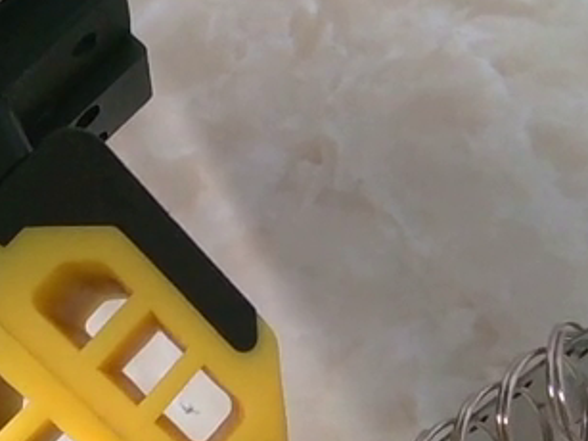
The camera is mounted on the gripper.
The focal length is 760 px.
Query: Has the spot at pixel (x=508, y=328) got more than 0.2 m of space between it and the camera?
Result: Yes
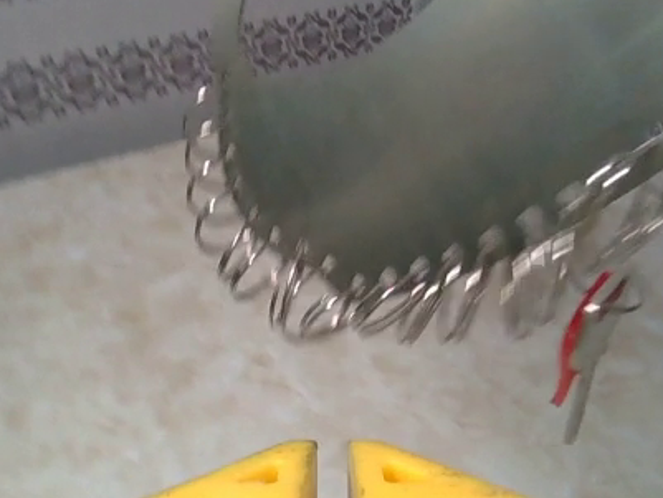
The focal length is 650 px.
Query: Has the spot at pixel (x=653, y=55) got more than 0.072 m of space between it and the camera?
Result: Yes
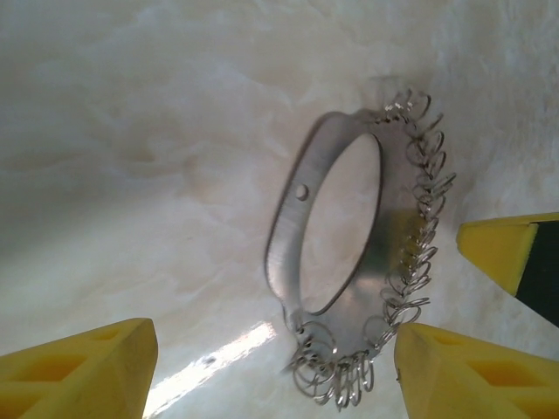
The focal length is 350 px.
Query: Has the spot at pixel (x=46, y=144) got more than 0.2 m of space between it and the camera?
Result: No
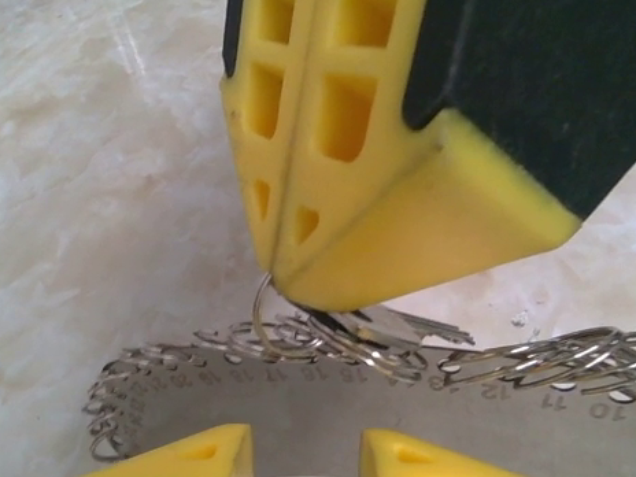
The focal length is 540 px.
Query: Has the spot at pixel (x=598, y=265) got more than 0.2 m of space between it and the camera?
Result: Yes
